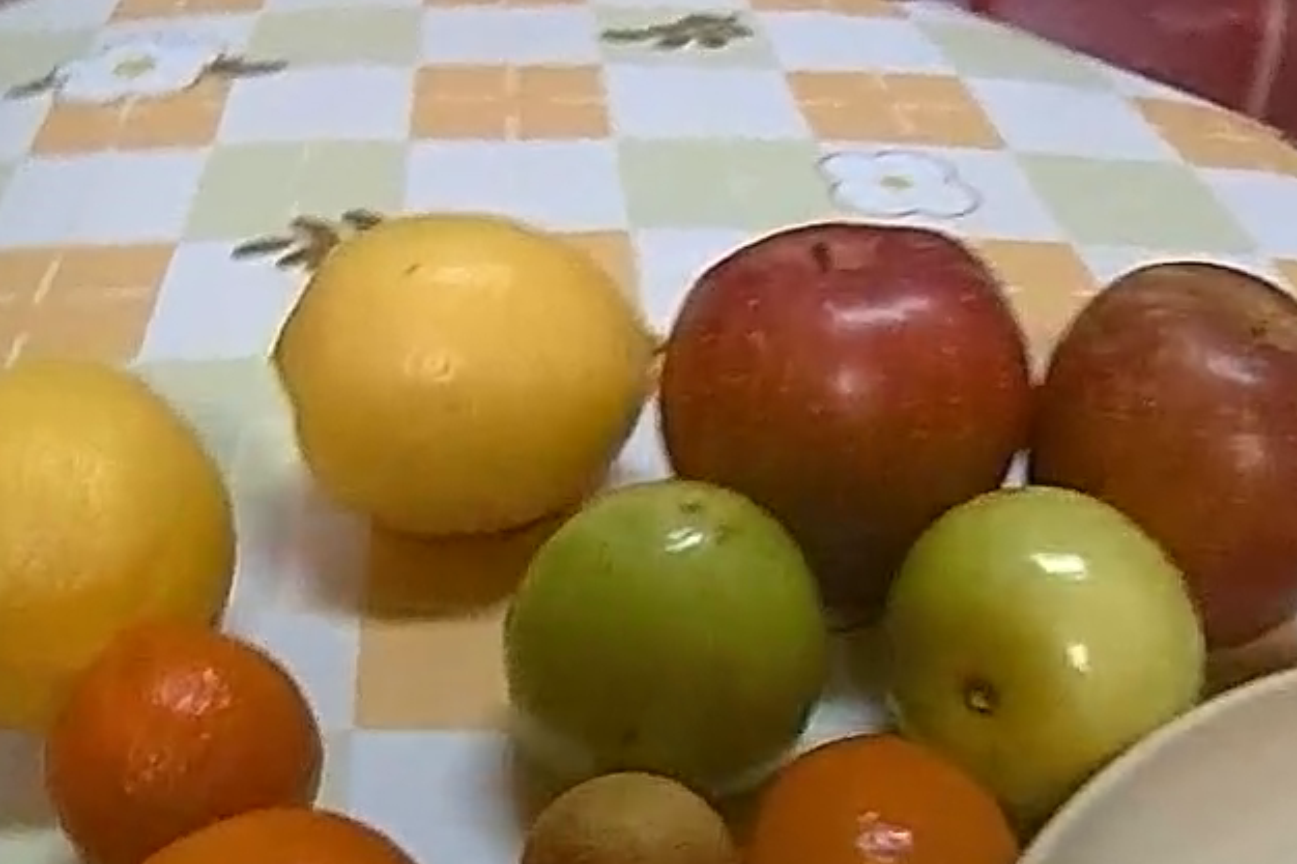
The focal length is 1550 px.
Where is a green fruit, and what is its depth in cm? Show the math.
Position in the image: (666, 626)
Edges: (506, 619), (830, 651)
Size in pixels = √((830 − 506)² + (651 − 619)²) = 326 px
Real size ≈ 4.6 cm
Depth = focal length × real size ÷ size in pixels = 1550 × 4.6 ÷ 326 = 21.9 cm
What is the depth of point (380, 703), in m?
0.247
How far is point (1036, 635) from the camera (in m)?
0.206
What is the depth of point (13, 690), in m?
0.220
